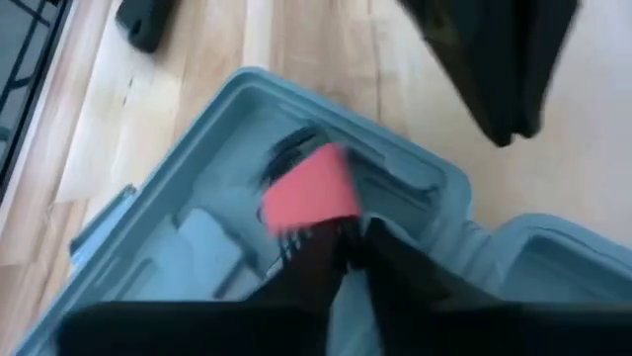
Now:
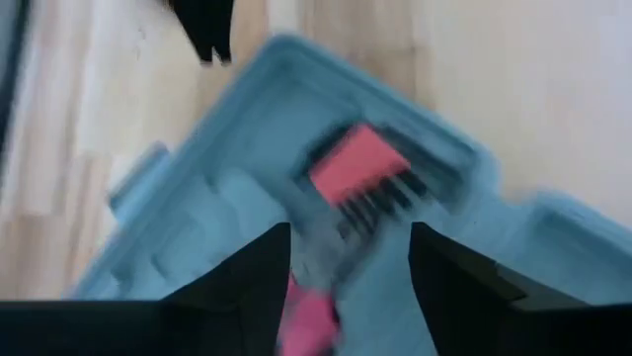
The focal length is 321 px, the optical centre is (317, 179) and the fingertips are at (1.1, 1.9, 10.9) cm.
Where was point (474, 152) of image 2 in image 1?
[443, 172]
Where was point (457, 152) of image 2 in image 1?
[425, 174]
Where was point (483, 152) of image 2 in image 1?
[453, 172]
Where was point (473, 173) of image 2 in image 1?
[442, 195]
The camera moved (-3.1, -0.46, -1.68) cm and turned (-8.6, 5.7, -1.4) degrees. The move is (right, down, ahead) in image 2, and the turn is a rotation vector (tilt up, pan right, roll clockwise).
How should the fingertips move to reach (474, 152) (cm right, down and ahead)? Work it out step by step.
Same point in image 1: (443, 172)
Lens distortion: small
Corrected for the turn = (443, 172) rotated by (8.6, -5.7, 1.4) degrees = (410, 127)
Disparity in x = 410 - 474 = -64 px
Pixels from centre = 410 - 317 = 93 px
Depth = (focal length × move right - pixels from centre × move ahead) / disparity = (321 × (-3.1) - 93 × (-1.68)) / (-64) = (-995.1 - (-156.24)) / (-64) = -838.86 / (-64) = 13.1 cm
Right of the camera = (x - centre x) × depth / focal length = (474 - 317) × 13.1 / 321 = 6.4 cm
Down from the camera = (y - centre y) × depth / focal length = (152 - 179) × 13.1 / 321 = -1.1 cm
From the fingertips = (right, down, depth) - fingertips = (6.4, -1.1, 13.1) - (1.1, 1.9, 10.9) = (5.3, -3.0, 2.2) cm
Would closing now pinch that exact spot? no
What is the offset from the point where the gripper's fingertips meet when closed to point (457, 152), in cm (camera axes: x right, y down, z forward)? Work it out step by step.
Same point in image 1: (425, 174)
Lens distortion: small
Corrected for the turn = (425, 174) rotated by (8.6, -5.7, 1.4) degrees = (392, 128)
Disparity in x = 392 - 457 = -65 px
Pixels from centre = 392 - 317 = 75 px
Depth = (focal length × move right - pixels from centre × move ahead) / disparity = (321 × (-3.1) - 75 × (-1.68)) / (-65) = (-995.1 - (-126)) / (-65) = -869.1 / (-65) = 13.4 cm
Right of the camera = (x - centre x) × depth / focal length = (457 - 317) × 13.4 / 321 = 5.8 cm
Down from the camera = (y - centre y) × depth / focal length = (152 - 179) × 13.4 / 321 = -1.1 cm
From the fingertips = (right, down, depth) - fingertips = (5.8, -1.1, 13.4) - (1.1, 1.9, 10.9) = (4.7, -3.0, 2.5) cm
Would closing now pinch that exact spot? no
